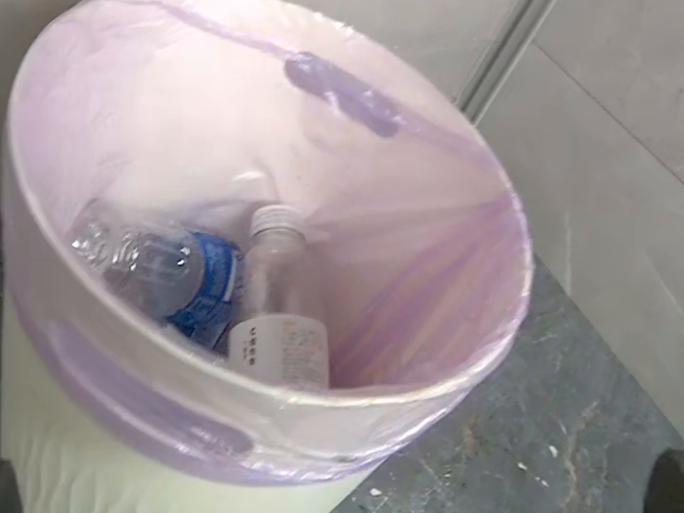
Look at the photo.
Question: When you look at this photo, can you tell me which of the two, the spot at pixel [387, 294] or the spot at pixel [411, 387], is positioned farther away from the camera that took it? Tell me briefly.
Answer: That would be the spot at pixel [387, 294].

